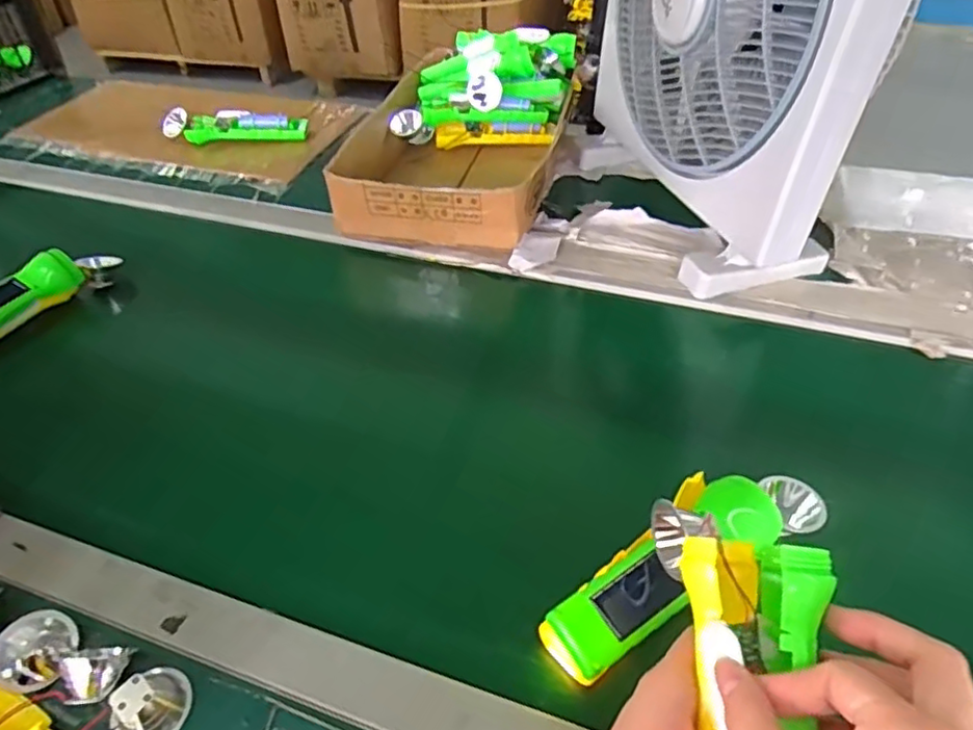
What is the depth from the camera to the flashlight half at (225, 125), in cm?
90.1
